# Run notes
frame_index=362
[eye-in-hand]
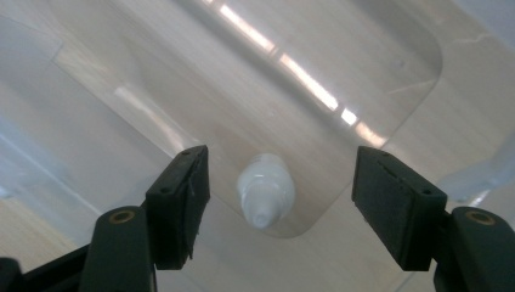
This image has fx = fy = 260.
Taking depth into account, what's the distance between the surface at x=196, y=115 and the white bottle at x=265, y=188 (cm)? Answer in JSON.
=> {"estimate_cm": 9}
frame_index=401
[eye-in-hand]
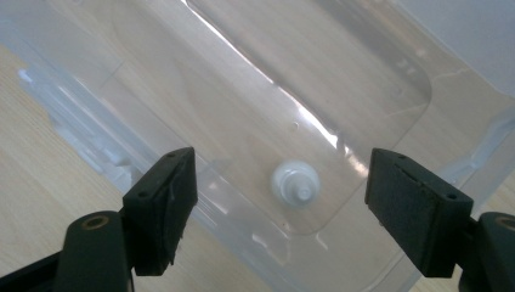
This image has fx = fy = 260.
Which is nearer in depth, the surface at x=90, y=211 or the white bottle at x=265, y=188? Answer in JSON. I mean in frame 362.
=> {"estimate": "white bottle at x=265, y=188"}
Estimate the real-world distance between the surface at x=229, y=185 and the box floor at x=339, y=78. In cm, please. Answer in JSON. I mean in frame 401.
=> {"estimate_cm": 13}
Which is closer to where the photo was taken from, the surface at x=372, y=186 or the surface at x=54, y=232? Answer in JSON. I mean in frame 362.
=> {"estimate": "surface at x=372, y=186"}
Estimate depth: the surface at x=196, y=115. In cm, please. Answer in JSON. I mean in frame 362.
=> {"estimate_cm": 18}
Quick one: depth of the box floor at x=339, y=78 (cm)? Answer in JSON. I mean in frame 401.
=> {"estimate_cm": 22}
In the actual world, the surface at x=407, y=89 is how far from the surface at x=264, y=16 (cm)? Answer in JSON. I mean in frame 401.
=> {"estimate_cm": 13}
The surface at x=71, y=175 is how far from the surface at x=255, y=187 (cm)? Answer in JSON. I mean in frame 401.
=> {"estimate_cm": 15}
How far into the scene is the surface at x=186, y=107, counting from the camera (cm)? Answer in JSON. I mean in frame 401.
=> {"estimate_cm": 22}
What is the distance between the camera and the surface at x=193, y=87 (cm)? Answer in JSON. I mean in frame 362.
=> {"estimate_cm": 18}
